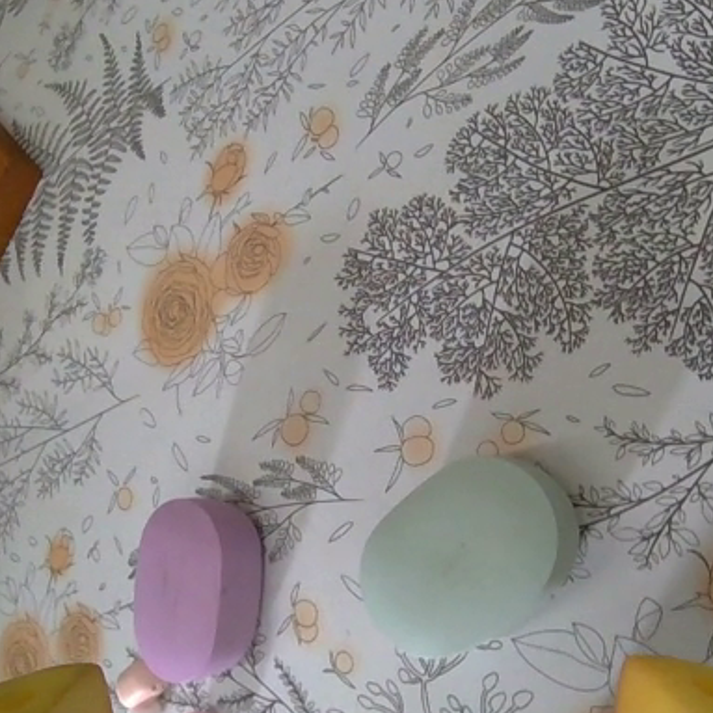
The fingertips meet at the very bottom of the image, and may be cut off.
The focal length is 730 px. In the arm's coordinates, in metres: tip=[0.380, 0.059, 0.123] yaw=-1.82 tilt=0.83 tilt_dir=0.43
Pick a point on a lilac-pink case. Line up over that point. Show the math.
Lilac-pink case: pixel (198, 579)
Going straight down, the gripper lands at: (611, 620)
Error right in the image ≈ -0.119 m
Error up in the image ≈ 0.011 m
Image right, in the arm's axes = (cos(yaw), sin(yaw)) = (cos(-1.82), sin(-1.82)) = (-0.247, -0.969)
Image up, in the arm's axes = (-sin(yaw), cos(yaw)) = (0.969, -0.247)
Move = error right × image right + error up × image up = -0.119 × (-0.247, -0.969) + 0.011 × (0.969, -0.247) = (0.040, 0.113) m
Target = tip + move = (0.380, 0.059) + (0.040, 0.113) = (0.420, 0.172) m
Distance to move = √(0.040² + 0.113²) = 0.120 m
Lined up to begin with (within 0.02 m)? 0.120 ≥ 0.02, so no
